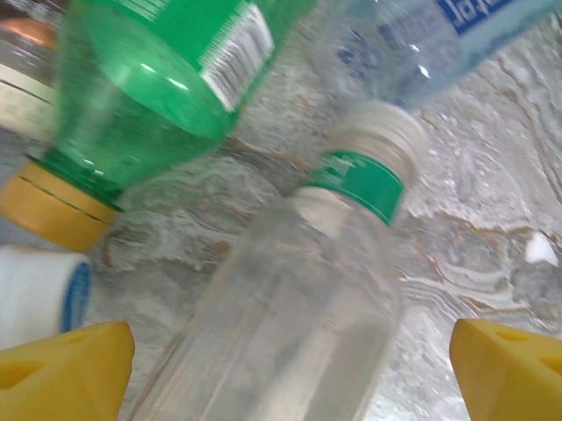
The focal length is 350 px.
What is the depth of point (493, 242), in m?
0.18
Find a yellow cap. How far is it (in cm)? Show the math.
Pixel: (38, 201)
Edges: (39, 236), (70, 184)
Size in pixels = sqrt((70 - 39)^2 + (236 - 184)^2) = 61 px
Physical size ≈ 1.7 cm
Distance = focal length * physical size / size in pixels = 350 * 1.7 / 61 = 9.8 cm
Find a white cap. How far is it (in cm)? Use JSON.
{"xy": [46, 284], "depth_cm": 9.2}
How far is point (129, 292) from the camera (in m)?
0.14
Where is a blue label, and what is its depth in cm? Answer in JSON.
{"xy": [76, 298], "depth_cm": 10.1}
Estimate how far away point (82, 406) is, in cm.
7.2
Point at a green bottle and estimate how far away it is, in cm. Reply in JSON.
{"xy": [159, 74], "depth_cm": 9.7}
